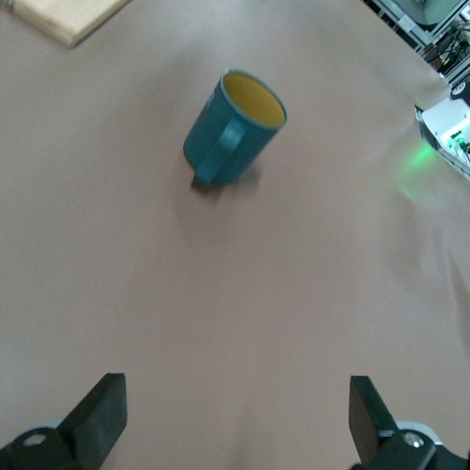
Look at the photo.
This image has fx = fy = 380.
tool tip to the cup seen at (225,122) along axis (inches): 8.6
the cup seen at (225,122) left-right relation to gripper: left
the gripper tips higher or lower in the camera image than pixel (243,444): higher
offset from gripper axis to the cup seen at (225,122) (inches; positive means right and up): (-1.0, 6.2)
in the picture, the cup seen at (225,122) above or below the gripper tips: above
